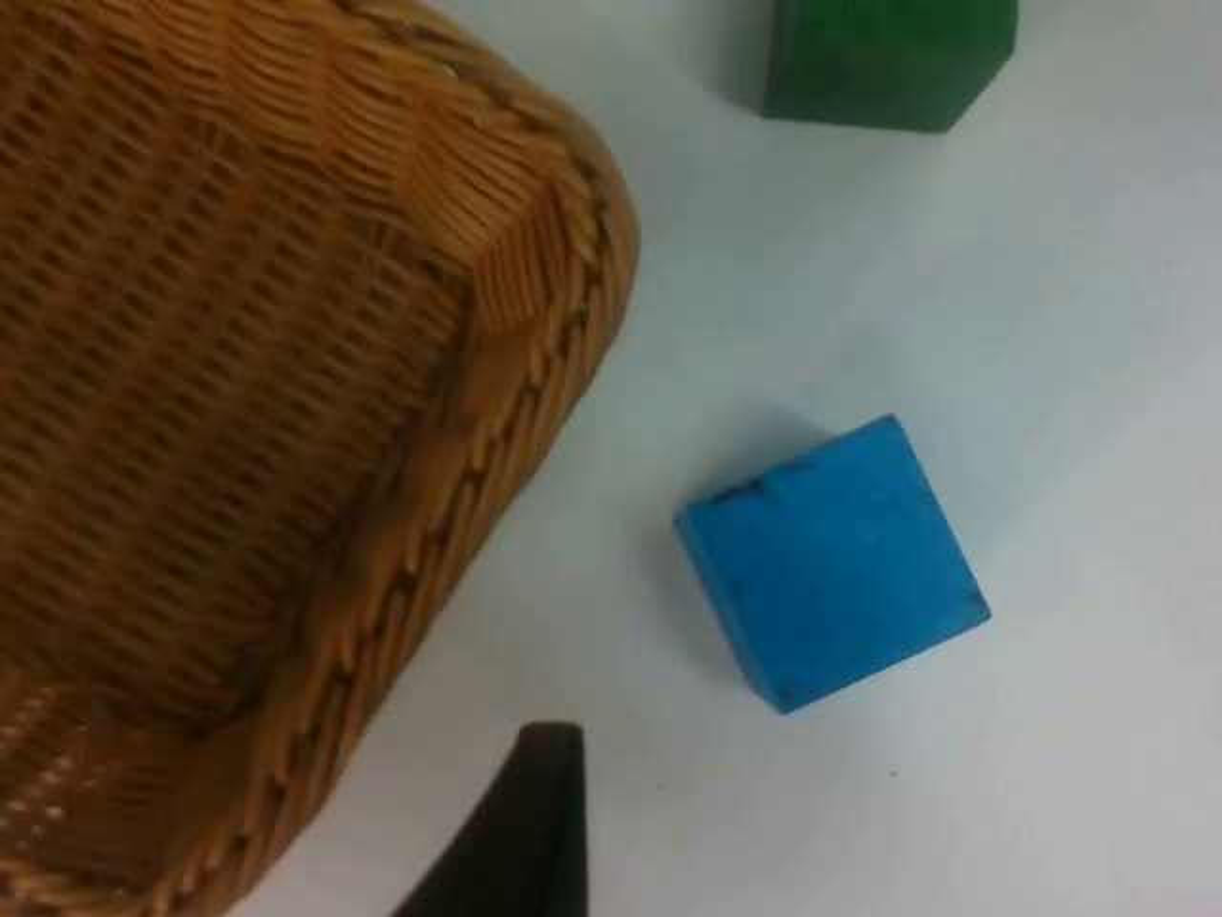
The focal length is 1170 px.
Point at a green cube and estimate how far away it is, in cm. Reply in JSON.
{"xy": [888, 58], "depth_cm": 26.6}
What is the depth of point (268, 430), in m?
0.29
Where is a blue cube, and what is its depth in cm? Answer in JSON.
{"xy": [831, 562], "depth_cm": 24.8}
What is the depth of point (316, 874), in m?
0.29
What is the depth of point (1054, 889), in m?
0.29
